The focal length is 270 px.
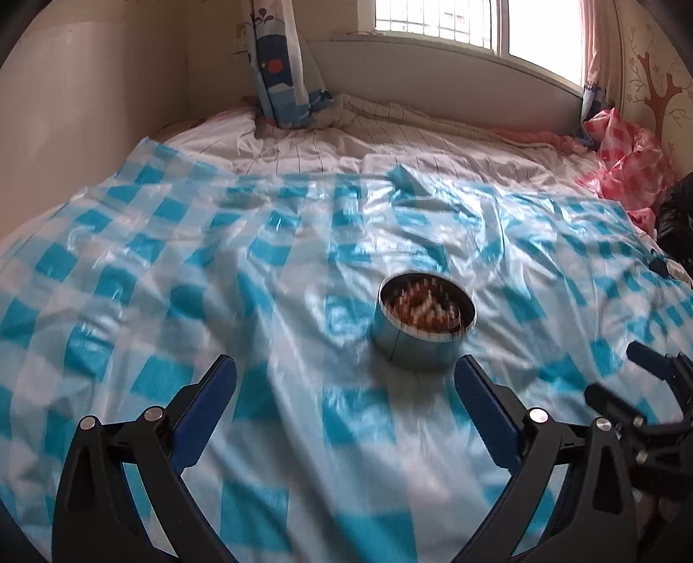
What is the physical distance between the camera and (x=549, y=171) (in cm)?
73.7

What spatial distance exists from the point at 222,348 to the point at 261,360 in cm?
6.7

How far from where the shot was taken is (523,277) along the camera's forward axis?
0.32 metres

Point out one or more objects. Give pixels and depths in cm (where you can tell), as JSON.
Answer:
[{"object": "window", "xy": [433, 21]}, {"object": "bed", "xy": [433, 141], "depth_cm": 76.1}, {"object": "blue-and-white checked plastic sheet", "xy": [169, 268], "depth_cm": 32.2}, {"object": "dark bag", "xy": [680, 219]}, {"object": "pink checked bag", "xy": [628, 162]}, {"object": "round metal tin", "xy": [415, 342], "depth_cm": 22.1}]

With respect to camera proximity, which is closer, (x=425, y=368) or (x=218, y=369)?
(x=218, y=369)

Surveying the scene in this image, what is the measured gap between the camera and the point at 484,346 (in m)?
0.26

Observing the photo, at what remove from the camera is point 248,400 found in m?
0.21

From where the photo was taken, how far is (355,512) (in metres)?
0.13

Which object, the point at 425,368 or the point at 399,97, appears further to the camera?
the point at 399,97

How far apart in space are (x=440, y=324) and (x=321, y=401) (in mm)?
126

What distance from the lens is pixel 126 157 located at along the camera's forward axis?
0.60 meters

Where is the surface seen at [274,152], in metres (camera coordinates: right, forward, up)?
(-0.206, 0.697, 0.367)

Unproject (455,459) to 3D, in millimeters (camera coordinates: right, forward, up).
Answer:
(84, 165, -137)

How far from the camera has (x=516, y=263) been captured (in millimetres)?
349

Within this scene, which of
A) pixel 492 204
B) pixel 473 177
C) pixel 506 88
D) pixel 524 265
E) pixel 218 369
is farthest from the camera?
pixel 506 88

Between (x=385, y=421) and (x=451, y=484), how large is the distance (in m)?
0.08

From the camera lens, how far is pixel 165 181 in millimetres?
450

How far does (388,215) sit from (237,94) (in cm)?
93.7
